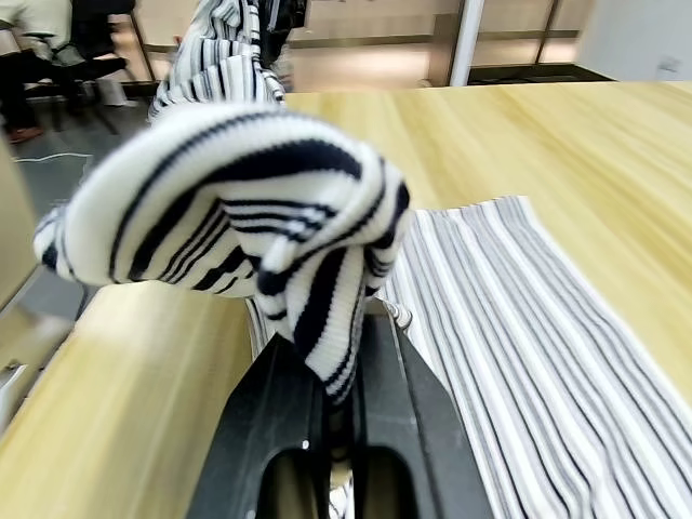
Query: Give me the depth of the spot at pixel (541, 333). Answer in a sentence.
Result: The depth is 24.1 centimeters.
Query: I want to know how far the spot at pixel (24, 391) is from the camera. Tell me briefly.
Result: About 20.8 centimeters from the camera.
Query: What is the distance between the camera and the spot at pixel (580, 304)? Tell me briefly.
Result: About 26.1 centimeters.
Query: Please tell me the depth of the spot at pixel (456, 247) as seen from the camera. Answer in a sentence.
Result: That's 31.7 centimeters.
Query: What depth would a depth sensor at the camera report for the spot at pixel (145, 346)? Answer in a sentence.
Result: That's 24.5 centimeters.
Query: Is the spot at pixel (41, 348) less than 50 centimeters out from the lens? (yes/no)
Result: Yes
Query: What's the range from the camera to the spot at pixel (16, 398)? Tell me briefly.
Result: Somewhere near 20.4 centimeters.
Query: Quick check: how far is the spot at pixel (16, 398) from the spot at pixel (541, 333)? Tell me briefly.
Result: ~35.5 centimeters
